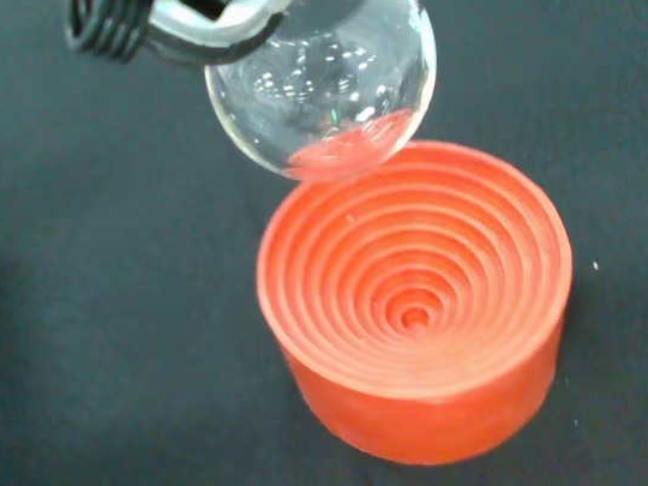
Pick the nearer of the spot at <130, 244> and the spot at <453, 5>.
the spot at <130, 244>
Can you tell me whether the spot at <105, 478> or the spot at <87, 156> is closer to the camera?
the spot at <105, 478>
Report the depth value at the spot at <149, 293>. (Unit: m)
0.299 m
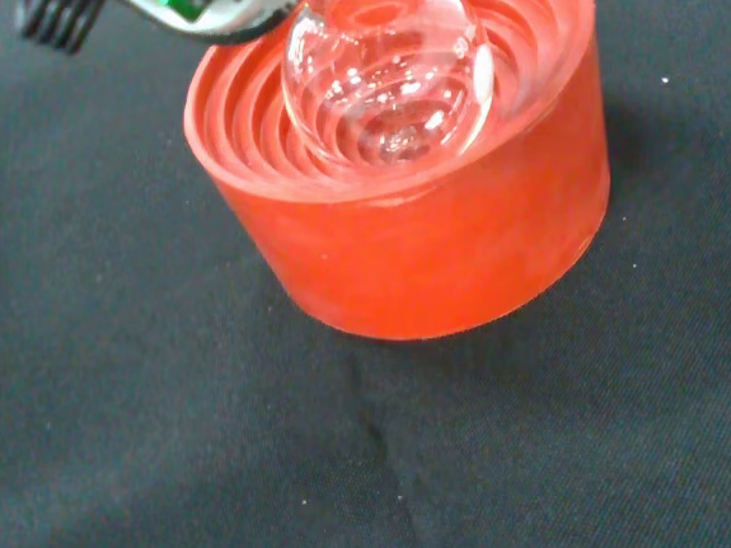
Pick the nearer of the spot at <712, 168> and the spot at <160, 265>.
the spot at <712, 168>
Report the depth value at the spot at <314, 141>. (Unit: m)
0.177 m
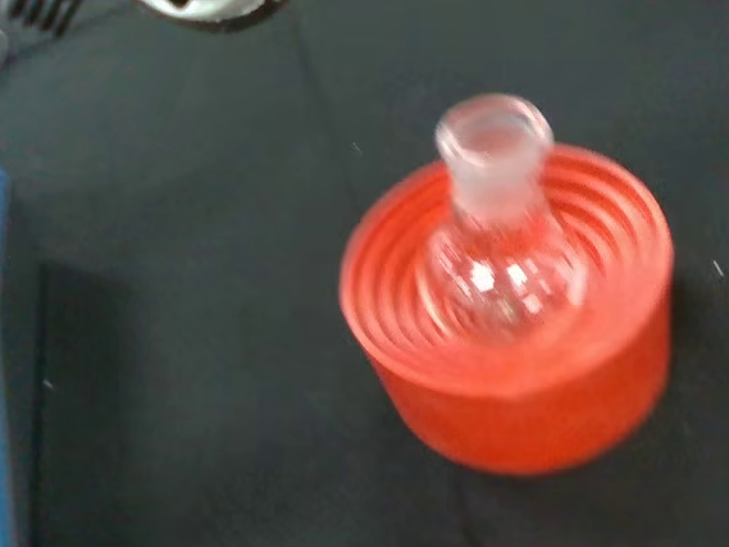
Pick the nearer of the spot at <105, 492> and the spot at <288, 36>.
the spot at <105, 492>
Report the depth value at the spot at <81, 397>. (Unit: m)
0.312 m
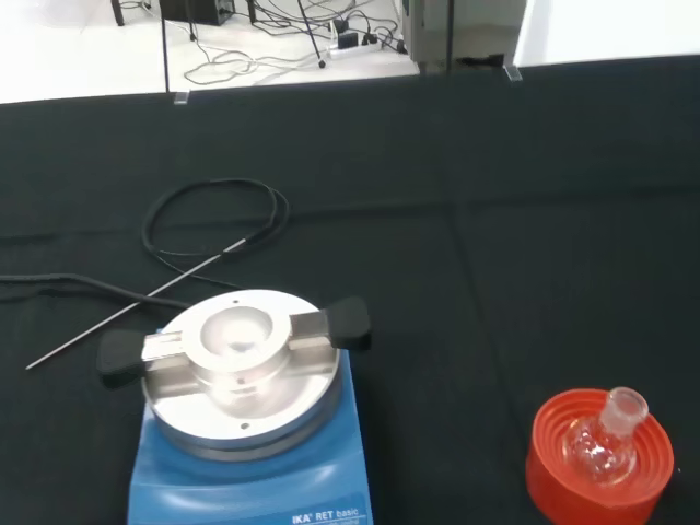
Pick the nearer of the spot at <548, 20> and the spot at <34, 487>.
the spot at <34, 487>
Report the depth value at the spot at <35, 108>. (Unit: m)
0.982 m
